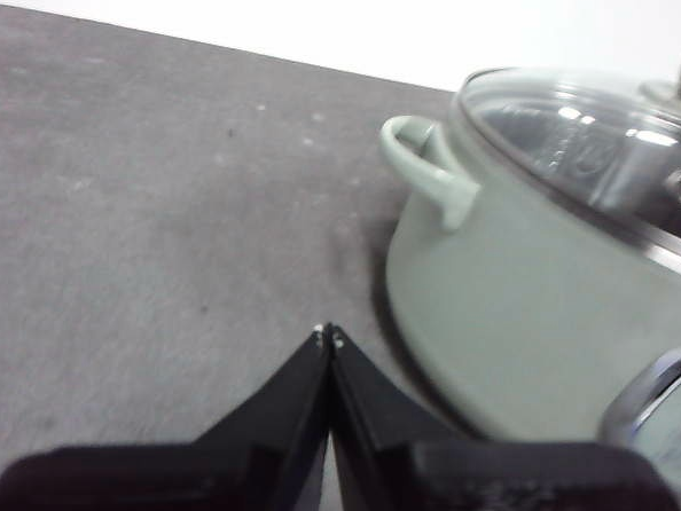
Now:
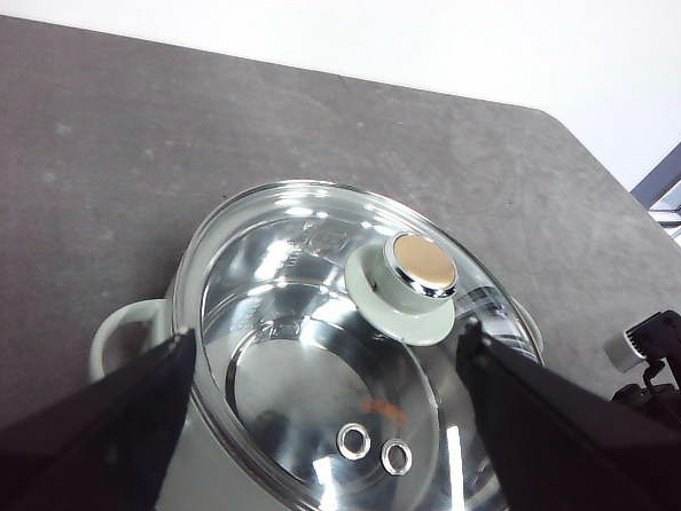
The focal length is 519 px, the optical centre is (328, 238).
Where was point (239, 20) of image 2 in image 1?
[464, 54]
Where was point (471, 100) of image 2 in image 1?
out of view
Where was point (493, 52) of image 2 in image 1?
out of view
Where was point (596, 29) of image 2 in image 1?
out of view
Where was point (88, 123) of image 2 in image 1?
[337, 115]
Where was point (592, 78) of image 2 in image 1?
out of view
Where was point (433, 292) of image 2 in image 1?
out of view
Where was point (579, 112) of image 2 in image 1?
out of view
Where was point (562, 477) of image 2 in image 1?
on the gripper
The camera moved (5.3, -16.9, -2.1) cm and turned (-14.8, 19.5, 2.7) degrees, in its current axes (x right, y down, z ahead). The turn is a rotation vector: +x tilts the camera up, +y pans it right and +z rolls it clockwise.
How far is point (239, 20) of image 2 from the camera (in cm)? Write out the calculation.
Same point in image 1: (464, 54)
Lens distortion: small
Without the rotation = (464, 54) rotated by (14.8, -19.5, -2.7) degrees = (276, -111)
Disparity in y = -111 - 20 = -131 px
Pixels from centre = -111 - 238 = -349 px
Depth = (focal length × move down - pixels from centre × move ahead) / disparity = (519 × (-16.9) - (-349) × (-2.1)) / (-131) = (-8771.1 - 732.9) / (-131) = -9504 / (-131) = 72.5 cm
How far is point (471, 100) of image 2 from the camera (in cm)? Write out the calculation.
Same point in image 1: out of view, so can't triangulate
Estimated depth ≈ 101.6 cm
